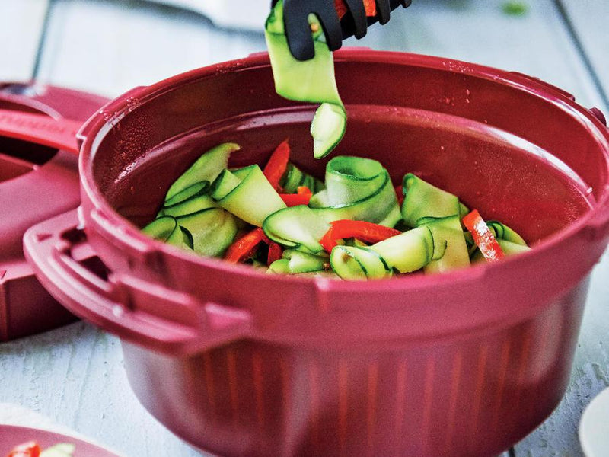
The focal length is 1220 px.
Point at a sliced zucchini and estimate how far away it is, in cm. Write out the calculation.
Position in the image: (357, 193)
Opposite edges: (326, 184), (397, 202)
Span in pixels = sqrt((397 - 326)^2 + (202 - 184)^2) = 73 px
Real span: about 3.6 cm
Depth = focal length * real span / span in pixels = 1220 * 3.6 / 73 = 60.2 cm
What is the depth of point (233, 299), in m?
0.455
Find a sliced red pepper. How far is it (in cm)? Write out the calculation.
Position in the image: (355, 232)
Opposite edges: (322, 237), (400, 231)
Span in pixels = sqrt((400 - 322)^2 + (237 - 231)^2) = 78 px
Real span: about 3.7 cm
Depth = focal length * real span / span in pixels = 1220 * 3.7 / 78 = 57.9 cm
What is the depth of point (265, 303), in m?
0.451
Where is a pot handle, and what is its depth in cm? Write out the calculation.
Position in the image: (125, 295)
Opposite edges: (23, 244), (244, 337)
Span in pixels = sqrt((244 - 23)^2 + (337 - 244)^2) = 240 px
Real span: about 9.0 cm
Depth = focal length * real span / span in pixels = 1220 * 9.0 / 240 = 45.8 cm
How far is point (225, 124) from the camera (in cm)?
61.4
